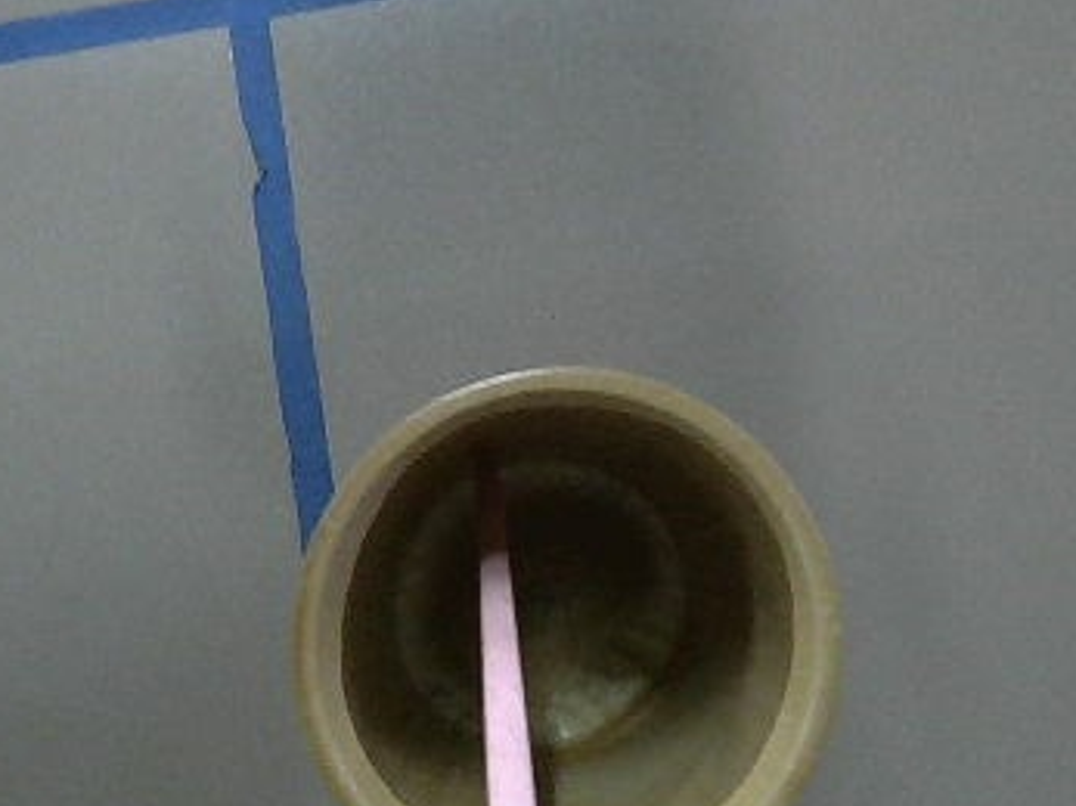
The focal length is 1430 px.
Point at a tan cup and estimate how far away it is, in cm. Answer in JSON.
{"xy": [677, 599], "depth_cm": 29.9}
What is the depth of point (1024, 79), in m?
0.339
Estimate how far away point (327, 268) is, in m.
0.348
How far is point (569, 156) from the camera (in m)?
0.345
